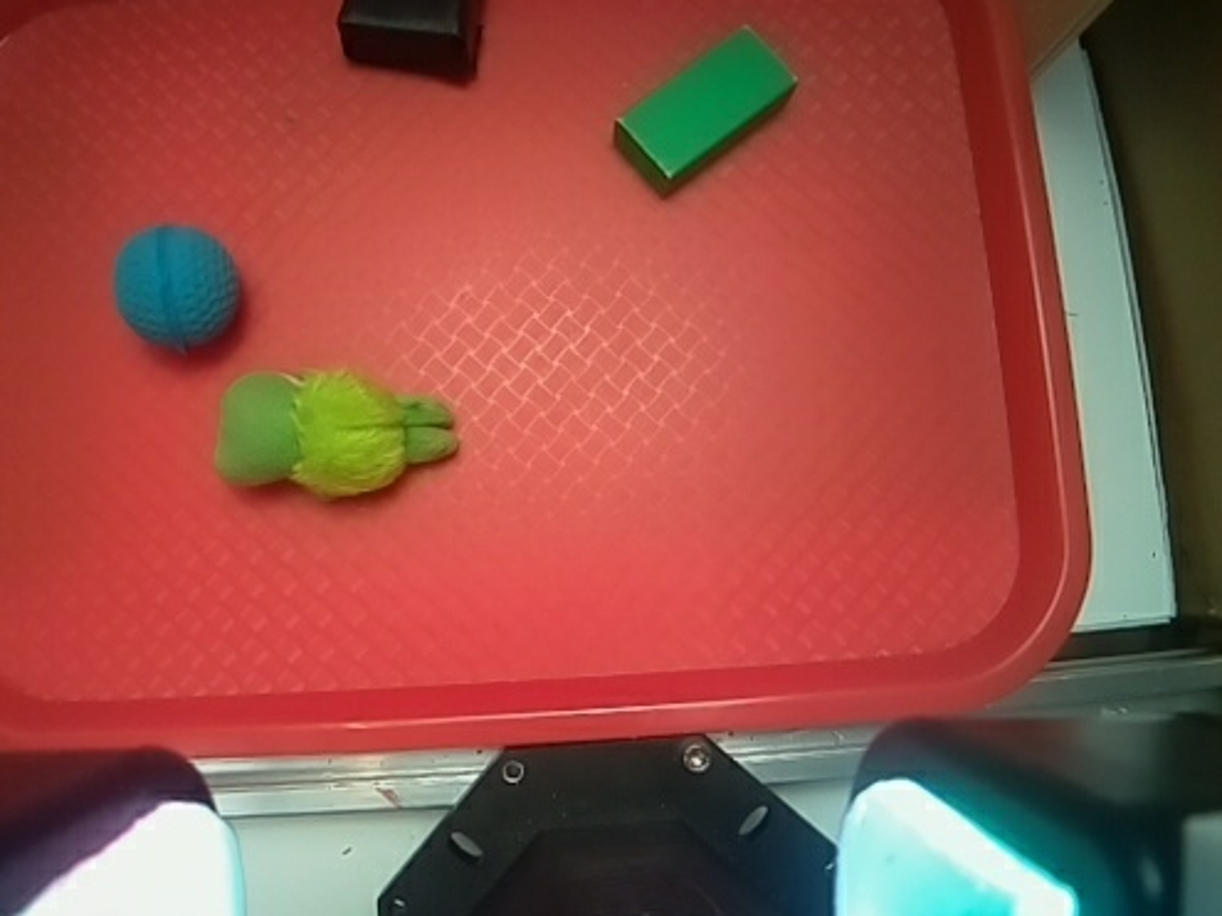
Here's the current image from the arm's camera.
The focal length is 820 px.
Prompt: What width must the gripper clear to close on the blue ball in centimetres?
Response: Around 3.8 centimetres, I'd say.

